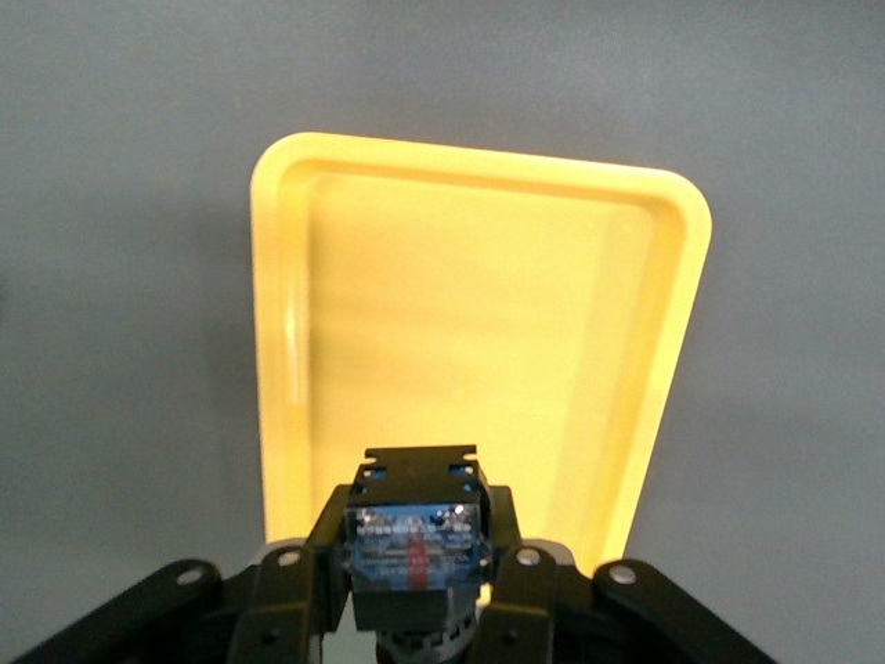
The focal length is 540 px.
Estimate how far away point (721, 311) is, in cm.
35.0
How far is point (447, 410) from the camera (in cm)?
38.4
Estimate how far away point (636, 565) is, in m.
0.112
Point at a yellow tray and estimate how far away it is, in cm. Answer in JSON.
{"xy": [452, 296], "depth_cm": 35.2}
